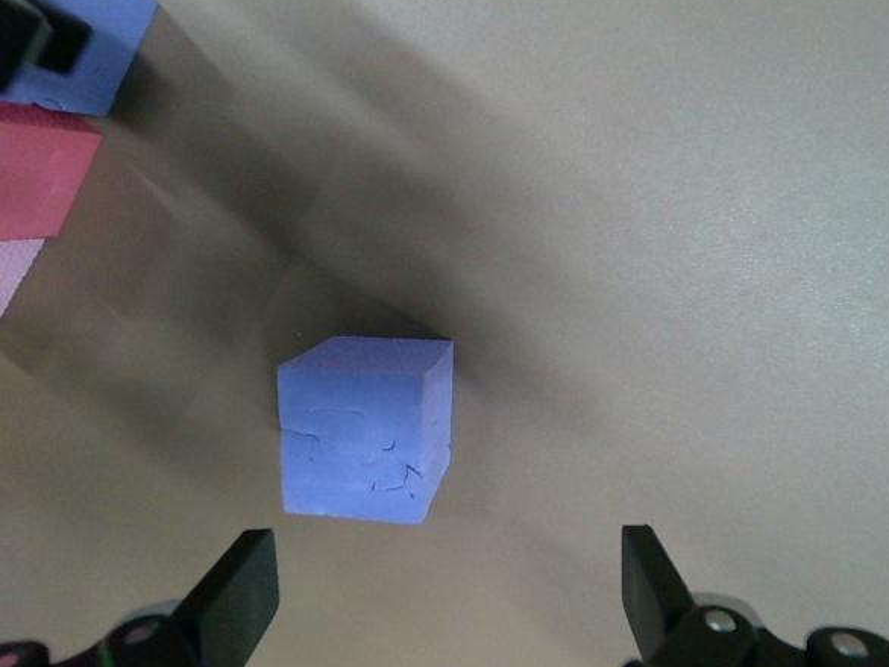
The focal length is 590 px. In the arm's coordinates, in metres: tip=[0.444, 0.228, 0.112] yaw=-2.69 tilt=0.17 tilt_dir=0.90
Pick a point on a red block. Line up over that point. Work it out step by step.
Red block: at (49, 147)
Going straight down, the gripper lands at: (502, 401)
Offset right in the image ≈ -0.196 m
Offset up in the image ≈ 0.117 m
Image right, in the arm's axes = (cos(yaw), sin(yaw)) = (cos(-2.69), sin(-2.69)) = (-0.900, -0.436)
Image up, in the arm's axes = (-sin(yaw), cos(yaw)) = (0.436, -0.900)
Move = offset right × image right + offset up × image up = -0.196 × (-0.900, -0.436) + 0.117 × (0.436, -0.900) = (0.227, -0.020) m
New position = tip + move = (0.444, 0.228) + (0.227, -0.020) = (0.671, 0.208) m
Distance to move = √(0.227² + (-0.020)²) = 0.228 m
Lined up to begin with (within 0.02 m)? 0.228 ≥ 0.02, so no
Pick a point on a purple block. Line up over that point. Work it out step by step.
Purple block: at (366, 402)
Going straight down, the gripper lands at: (502, 401)
Offset right in the image ≈ -0.045 m
Offset up in the image ≈ 0.017 m
Image right, in the arm's axes = (cos(yaw), sin(yaw)) = (cos(-2.69), sin(-2.69)) = (-0.900, -0.436)
Image up, in the arm's axes = (-sin(yaw), cos(yaw)) = (0.436, -0.900)
Move = offset right × image right + offset up × image up = -0.045 × (-0.900, -0.436) + 0.017 × (0.436, -0.900) = (0.048, 0.004) m
New position = tip + move = (0.444, 0.228) + (0.048, 0.004) = (0.492, 0.232) m
Distance to move = √(0.048² + 0.004²) = 0.048 m
Lined up to begin with (within 0.02 m)? 0.048 ≥ 0.02, so no
